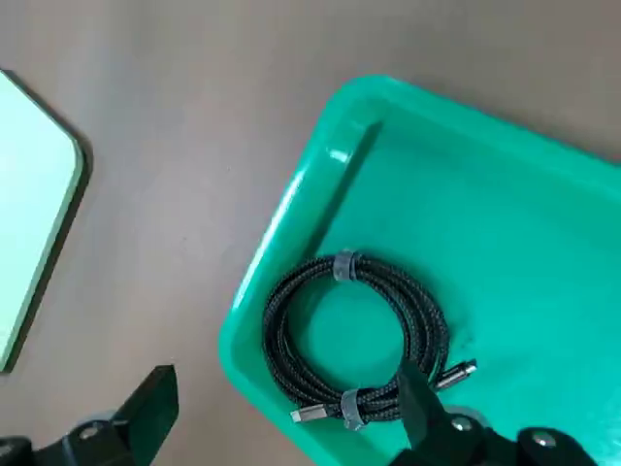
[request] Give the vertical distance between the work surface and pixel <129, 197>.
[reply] 0.0 cm
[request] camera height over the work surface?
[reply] 27.4 cm
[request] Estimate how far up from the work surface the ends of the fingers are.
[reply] 13.9 cm
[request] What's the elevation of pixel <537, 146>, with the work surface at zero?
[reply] 2.2 cm
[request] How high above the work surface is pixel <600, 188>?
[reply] 2.1 cm
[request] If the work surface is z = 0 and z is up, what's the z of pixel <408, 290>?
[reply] 1.7 cm
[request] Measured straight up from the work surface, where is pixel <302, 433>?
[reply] 2.7 cm
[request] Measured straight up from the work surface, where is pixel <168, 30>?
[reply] 0.0 cm
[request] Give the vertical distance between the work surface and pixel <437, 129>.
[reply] 1.7 cm
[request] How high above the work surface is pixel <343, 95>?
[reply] 2.7 cm
